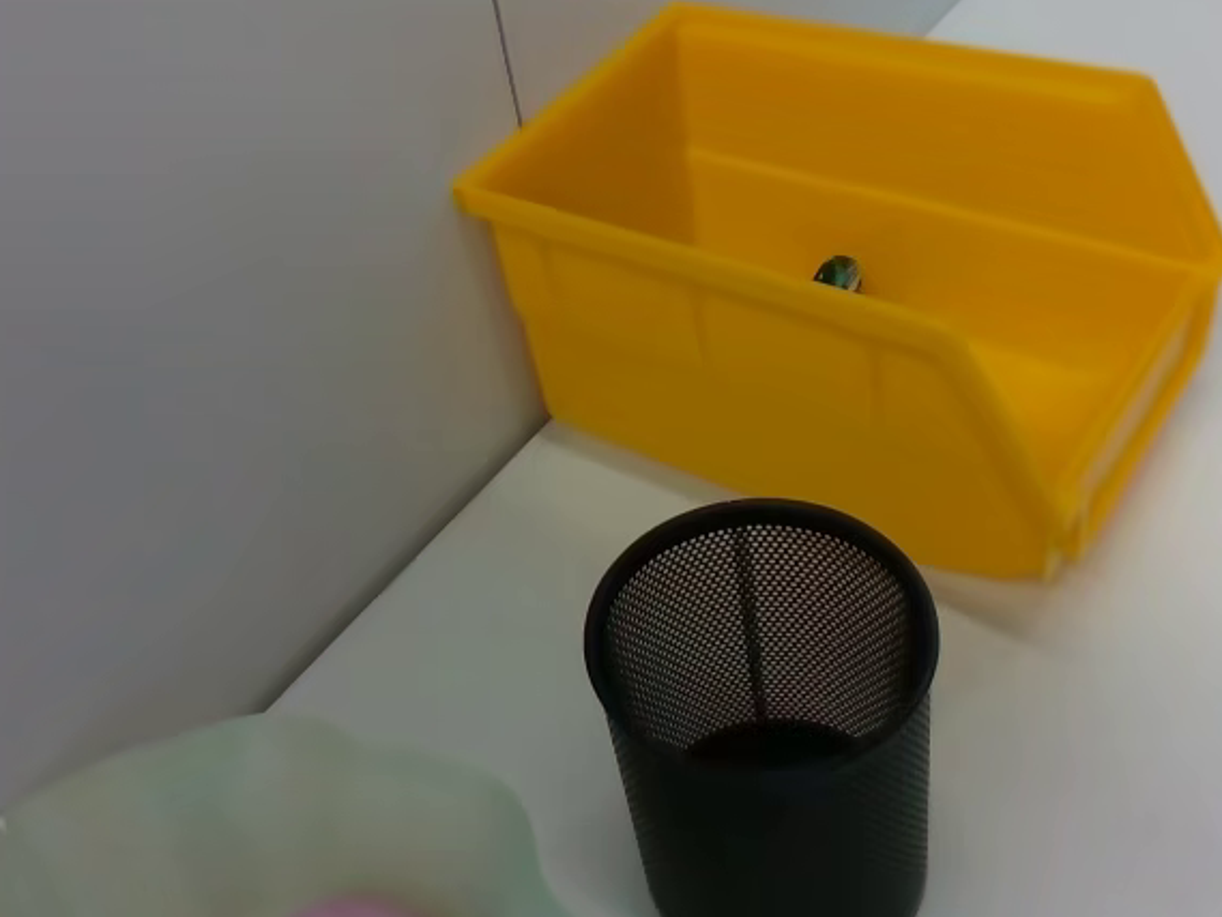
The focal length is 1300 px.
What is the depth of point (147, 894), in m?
0.378
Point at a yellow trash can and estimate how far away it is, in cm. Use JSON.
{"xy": [857, 342], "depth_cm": 38.4}
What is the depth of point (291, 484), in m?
0.435
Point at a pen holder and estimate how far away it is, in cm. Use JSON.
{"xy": [761, 718], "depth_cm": 40.2}
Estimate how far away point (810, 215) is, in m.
0.534
